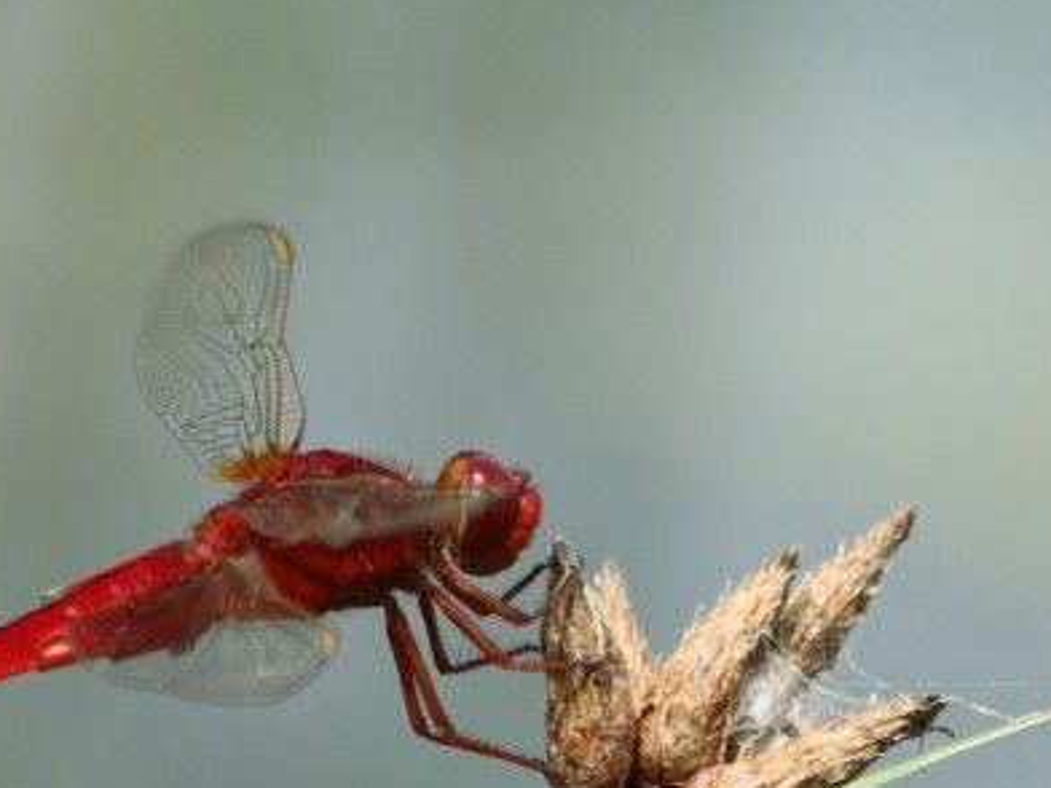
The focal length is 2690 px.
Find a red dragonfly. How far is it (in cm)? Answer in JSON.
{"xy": [237, 548], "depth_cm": 12.2}
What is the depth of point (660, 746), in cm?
9.1
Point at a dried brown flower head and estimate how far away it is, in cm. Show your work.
Pixel: (714, 706)
Edge pixels: (553, 781), (912, 523)
Apparent span = √((912 − 553)² + (781 − 523)²) = 442 px
Actual span ≈ 1.5 cm
Distance = focal length × actual span ÷ apparent span = 2690 × 1.5 ÷ 442 = 9.1 cm
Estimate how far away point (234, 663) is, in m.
0.122
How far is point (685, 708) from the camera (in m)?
0.091
